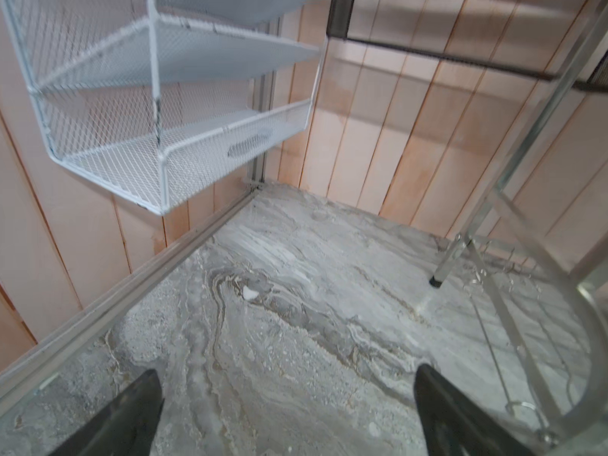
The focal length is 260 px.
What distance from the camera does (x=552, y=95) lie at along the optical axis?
0.872 feet

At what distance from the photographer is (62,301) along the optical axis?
266mm

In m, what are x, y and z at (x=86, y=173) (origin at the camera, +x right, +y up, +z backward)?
(-0.176, 0.042, -0.196)

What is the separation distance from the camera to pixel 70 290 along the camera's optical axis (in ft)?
0.887

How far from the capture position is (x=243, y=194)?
523 mm

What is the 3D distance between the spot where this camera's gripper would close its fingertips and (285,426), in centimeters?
15.7

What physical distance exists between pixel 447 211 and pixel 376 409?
403mm

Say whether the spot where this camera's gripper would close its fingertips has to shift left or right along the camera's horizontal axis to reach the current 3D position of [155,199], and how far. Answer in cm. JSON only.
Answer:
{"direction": "left", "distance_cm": 10.8}

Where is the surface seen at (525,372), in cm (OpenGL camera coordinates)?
(17.6, -10.8, -21.3)

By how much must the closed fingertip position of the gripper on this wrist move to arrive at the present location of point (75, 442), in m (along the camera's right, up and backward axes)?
(-0.051, 0.003, 0.033)

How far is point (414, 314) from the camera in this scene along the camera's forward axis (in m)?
0.342

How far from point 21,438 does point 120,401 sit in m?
0.196

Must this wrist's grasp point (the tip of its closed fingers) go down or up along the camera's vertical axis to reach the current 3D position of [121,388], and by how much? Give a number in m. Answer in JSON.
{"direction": "down", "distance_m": 0.074}

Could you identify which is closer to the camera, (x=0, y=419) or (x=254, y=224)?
(x=0, y=419)

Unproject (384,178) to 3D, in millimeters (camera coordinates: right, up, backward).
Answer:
(162, 94, -535)

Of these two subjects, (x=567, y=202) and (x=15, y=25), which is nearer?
(x=15, y=25)

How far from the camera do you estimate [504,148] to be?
0.458 metres

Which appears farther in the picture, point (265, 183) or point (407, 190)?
point (265, 183)

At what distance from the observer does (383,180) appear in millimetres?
536

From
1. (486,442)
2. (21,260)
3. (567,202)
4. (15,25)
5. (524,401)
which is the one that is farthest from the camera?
(567,202)

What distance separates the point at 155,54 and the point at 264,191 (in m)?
0.394

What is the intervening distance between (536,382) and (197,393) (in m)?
0.270

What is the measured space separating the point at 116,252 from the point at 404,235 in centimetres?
46.8

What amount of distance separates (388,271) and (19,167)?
1.421ft

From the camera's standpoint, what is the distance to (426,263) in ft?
1.438

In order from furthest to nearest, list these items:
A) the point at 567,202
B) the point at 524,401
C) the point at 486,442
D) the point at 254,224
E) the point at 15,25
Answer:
1. the point at 567,202
2. the point at 254,224
3. the point at 524,401
4. the point at 15,25
5. the point at 486,442

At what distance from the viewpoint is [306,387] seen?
24.0 cm
